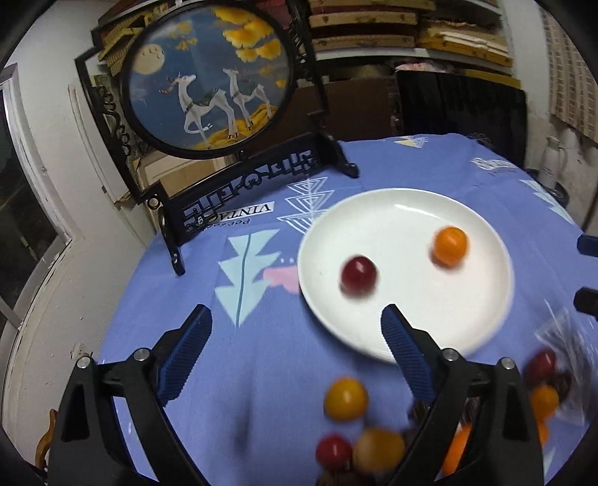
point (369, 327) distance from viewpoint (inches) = 8
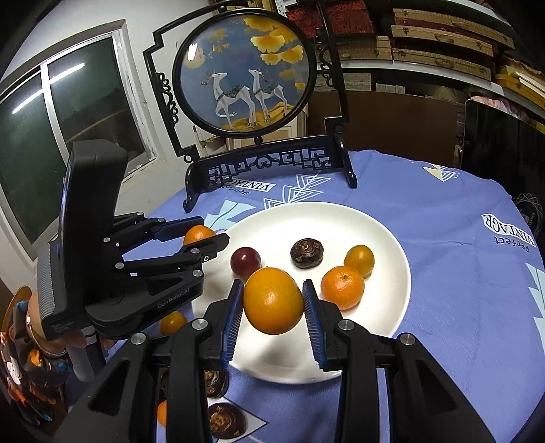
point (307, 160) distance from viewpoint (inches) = 18
